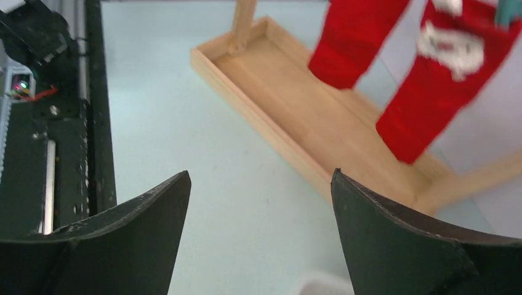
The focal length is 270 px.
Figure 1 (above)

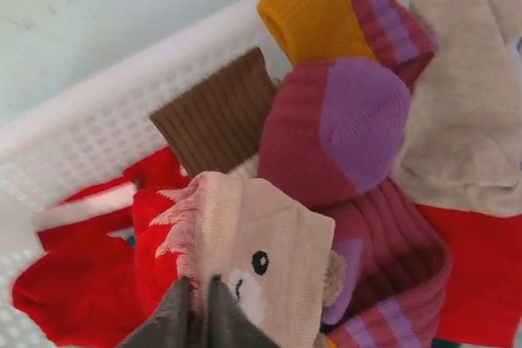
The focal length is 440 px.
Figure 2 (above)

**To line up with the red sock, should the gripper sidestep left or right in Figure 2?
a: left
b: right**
b

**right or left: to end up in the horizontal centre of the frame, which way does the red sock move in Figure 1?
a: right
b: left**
b

